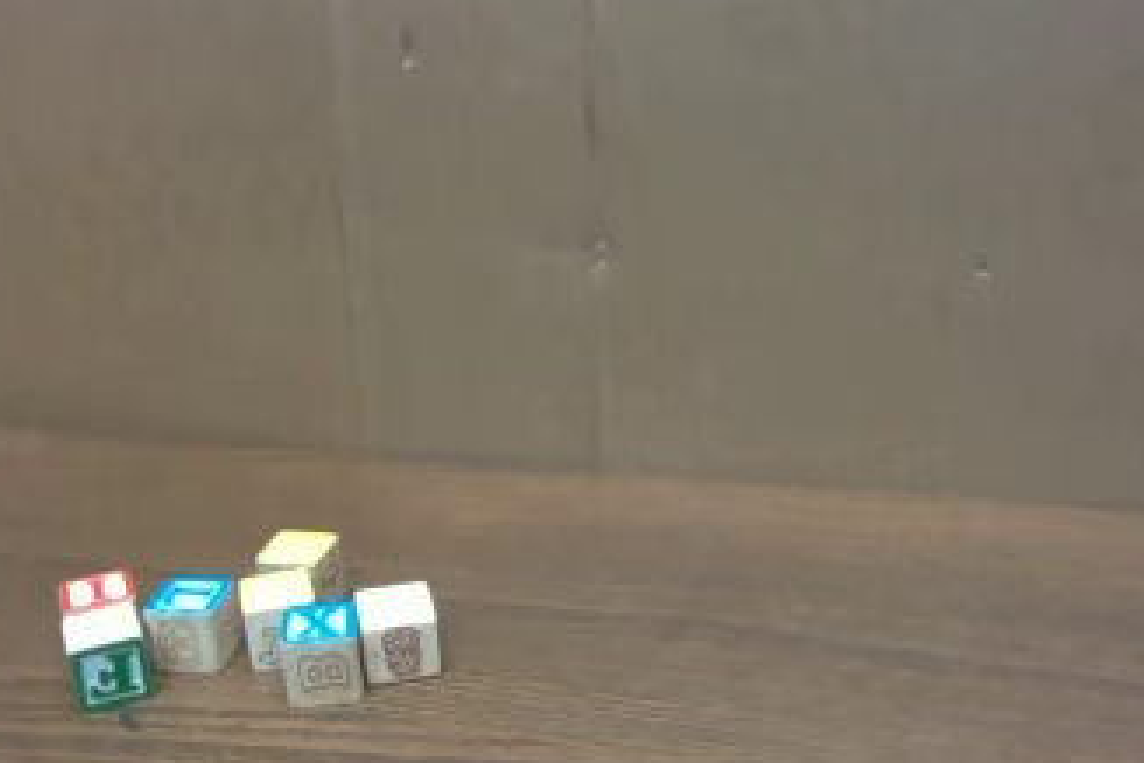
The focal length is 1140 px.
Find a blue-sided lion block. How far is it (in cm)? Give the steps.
Position in the image: (320, 635)
Opposite edges: (317, 605), (324, 706)
Apparent size = √((324 - 317)² + (706 - 605)²) = 101 px
Physical size ≈ 4.0 cm
Distance from the camera = focal length · physical size / apparent size = 1140 · 4.0 / 101 = 45.1 cm
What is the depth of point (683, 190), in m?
0.58
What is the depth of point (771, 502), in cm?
60.6
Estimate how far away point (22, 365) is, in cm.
78.0
